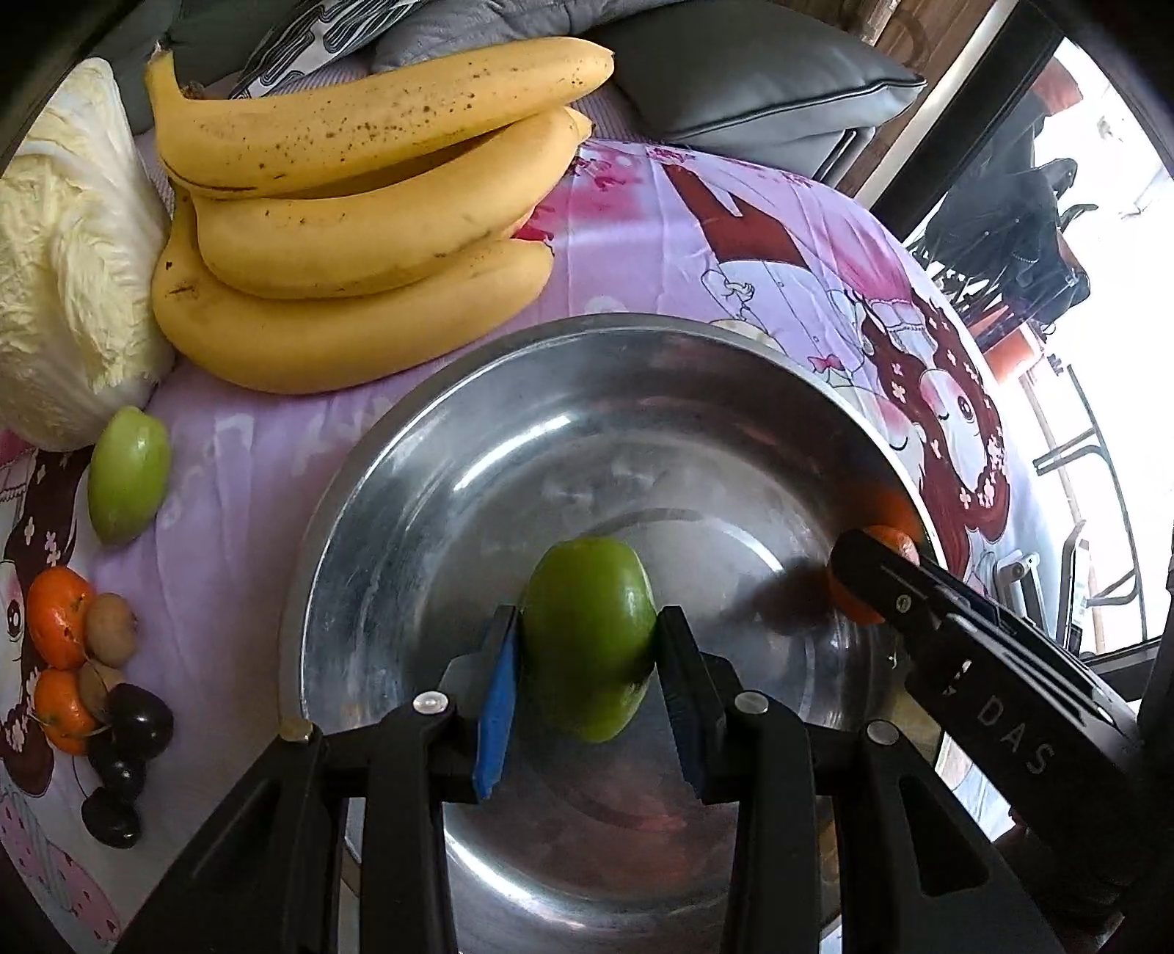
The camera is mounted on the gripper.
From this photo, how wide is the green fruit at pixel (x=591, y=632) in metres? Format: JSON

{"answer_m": 0.03}

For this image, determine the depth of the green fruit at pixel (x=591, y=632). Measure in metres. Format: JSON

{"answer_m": 0.11}

